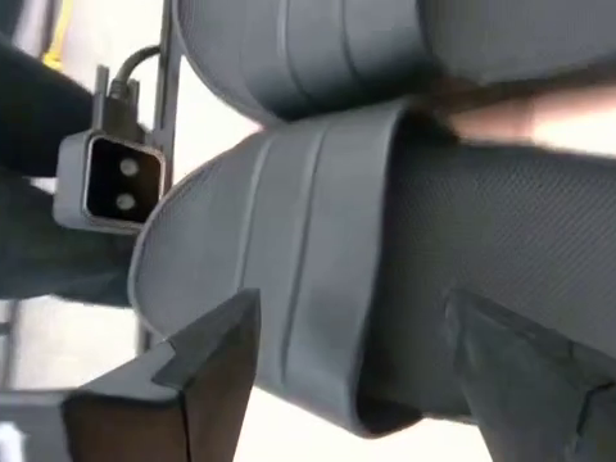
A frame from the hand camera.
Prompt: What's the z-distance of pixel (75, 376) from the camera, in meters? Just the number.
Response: 1.485

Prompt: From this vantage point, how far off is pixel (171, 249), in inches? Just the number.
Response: 7.2

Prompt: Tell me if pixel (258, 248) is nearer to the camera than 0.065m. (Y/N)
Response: N

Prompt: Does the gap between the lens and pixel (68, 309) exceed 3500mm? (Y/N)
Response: N

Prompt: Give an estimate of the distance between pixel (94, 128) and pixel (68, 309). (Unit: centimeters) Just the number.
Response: 159.8

